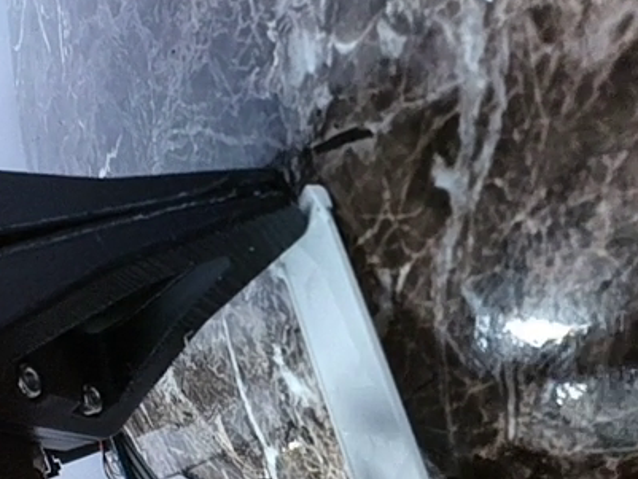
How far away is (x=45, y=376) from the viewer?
0.323ft

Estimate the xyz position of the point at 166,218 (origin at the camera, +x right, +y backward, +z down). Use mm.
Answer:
(-26, -91, -3)

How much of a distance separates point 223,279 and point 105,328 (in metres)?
0.04

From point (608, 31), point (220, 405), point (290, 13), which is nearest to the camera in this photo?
point (608, 31)

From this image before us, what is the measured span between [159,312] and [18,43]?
0.56 m

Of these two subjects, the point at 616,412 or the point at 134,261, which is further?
the point at 134,261

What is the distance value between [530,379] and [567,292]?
0.052 ft

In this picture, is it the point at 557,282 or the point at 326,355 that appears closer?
the point at 557,282

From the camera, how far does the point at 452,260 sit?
0.08 m

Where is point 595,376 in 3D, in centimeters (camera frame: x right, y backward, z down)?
(3.6, -6.3, 1.8)

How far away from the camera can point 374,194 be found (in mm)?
92

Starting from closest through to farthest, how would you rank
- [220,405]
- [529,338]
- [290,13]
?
[529,338] < [290,13] < [220,405]

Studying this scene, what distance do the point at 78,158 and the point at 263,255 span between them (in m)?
0.24

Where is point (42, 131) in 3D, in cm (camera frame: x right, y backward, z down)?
(-24.9, -44.0, -9.5)

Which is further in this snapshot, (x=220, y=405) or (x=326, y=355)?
(x=220, y=405)

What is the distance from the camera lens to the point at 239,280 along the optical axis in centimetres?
10.9

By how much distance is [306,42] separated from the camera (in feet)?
0.32

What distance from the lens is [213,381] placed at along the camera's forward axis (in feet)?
0.62

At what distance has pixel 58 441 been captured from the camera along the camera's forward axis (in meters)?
0.11

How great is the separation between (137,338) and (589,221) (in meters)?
0.10

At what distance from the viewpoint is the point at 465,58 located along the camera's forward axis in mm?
69

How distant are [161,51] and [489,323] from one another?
0.13 metres

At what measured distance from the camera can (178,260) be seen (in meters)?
0.09
